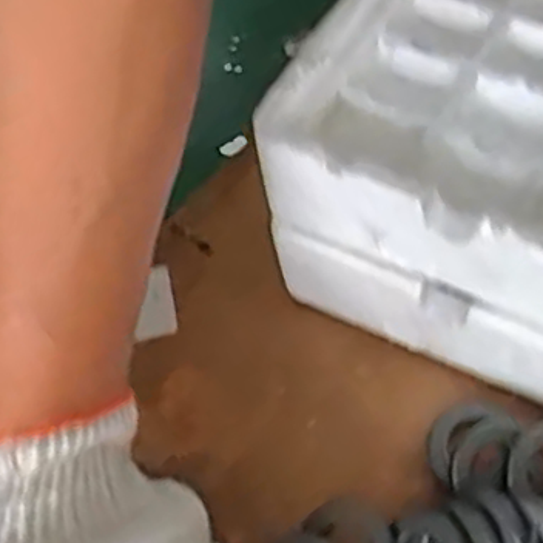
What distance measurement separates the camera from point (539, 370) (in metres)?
0.388

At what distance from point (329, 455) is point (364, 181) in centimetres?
13.8

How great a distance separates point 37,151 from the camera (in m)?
0.291

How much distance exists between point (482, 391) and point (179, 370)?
150mm

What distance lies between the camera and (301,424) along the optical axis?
1.406ft

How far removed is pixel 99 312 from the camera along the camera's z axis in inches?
12.75

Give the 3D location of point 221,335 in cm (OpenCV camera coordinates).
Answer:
(-2.4, 3.2, 46.5)

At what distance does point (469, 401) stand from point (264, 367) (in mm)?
104

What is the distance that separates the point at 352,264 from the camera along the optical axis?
0.407 meters

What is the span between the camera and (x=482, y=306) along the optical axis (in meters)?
0.379

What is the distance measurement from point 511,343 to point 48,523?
19.5 centimetres

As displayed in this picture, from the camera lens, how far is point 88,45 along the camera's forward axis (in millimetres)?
271

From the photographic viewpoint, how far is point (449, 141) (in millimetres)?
386

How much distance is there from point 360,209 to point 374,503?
131mm

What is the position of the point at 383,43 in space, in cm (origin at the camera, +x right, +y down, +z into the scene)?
(5.4, -11.0, 41.9)

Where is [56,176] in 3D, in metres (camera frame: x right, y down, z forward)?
(-0.066, -0.030, 0.291)

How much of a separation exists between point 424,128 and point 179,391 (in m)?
0.177

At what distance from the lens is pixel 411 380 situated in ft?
1.427
